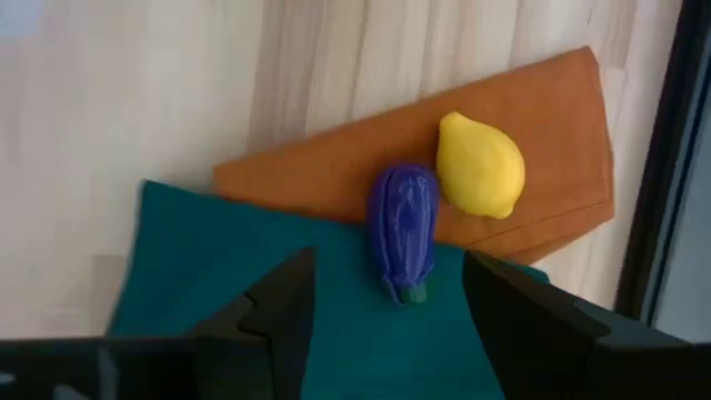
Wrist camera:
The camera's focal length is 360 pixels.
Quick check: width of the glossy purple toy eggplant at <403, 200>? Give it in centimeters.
3.2 centimeters

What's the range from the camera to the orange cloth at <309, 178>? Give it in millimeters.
180 millimeters

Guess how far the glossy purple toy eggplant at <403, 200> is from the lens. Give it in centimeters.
17.6 centimeters

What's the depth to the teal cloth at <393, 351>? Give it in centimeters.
20.2 centimeters

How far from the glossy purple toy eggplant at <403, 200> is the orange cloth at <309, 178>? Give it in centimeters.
4.8 centimeters

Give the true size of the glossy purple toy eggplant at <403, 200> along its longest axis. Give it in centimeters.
7.1 centimeters

